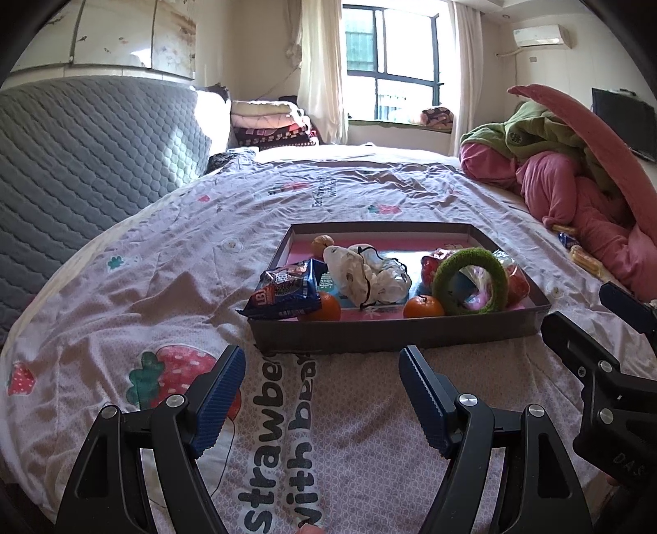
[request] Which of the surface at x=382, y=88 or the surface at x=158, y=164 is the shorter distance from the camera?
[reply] the surface at x=158, y=164
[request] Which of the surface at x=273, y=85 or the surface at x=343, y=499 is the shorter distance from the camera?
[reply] the surface at x=343, y=499
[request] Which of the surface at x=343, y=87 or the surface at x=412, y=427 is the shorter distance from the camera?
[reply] the surface at x=412, y=427
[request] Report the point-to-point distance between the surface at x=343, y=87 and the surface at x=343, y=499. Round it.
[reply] around 286 centimeters
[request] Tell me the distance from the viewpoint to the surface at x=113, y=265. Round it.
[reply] around 33 centimeters
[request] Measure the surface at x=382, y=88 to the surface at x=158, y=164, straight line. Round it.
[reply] around 325 centimeters
